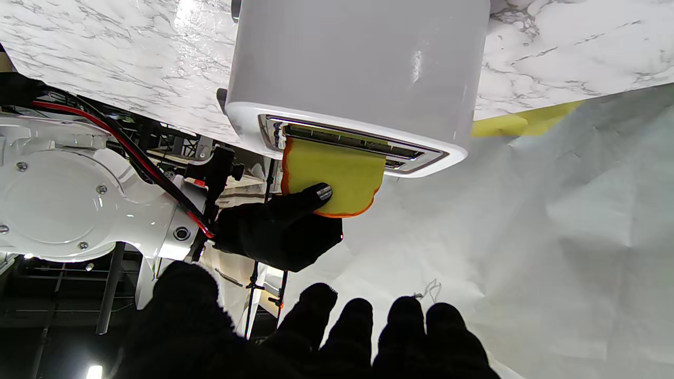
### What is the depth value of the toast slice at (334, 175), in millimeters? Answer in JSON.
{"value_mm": 291}

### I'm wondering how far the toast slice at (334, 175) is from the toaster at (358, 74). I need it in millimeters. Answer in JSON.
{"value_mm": 102}

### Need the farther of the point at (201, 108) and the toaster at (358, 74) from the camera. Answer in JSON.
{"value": "point at (201, 108)"}

